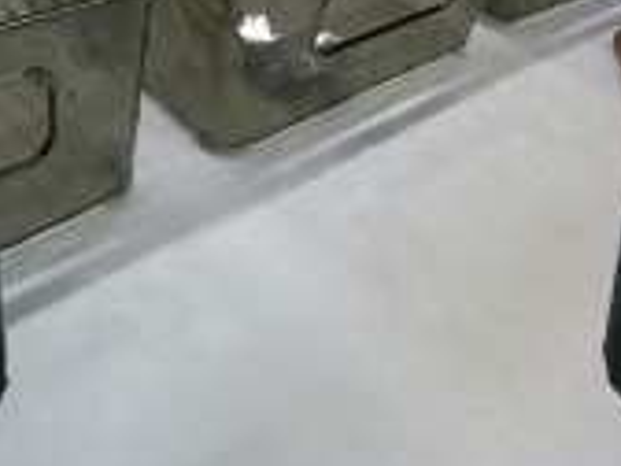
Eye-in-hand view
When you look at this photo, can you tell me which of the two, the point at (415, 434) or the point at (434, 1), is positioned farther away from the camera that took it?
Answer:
the point at (434, 1)
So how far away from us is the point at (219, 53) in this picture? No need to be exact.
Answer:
25cm
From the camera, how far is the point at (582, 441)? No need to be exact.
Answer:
23cm
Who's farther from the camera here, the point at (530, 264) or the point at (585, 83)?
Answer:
the point at (585, 83)
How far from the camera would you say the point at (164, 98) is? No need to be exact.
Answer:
29cm
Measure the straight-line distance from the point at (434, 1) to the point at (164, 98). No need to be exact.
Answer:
13cm
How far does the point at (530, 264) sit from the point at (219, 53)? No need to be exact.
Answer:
12cm
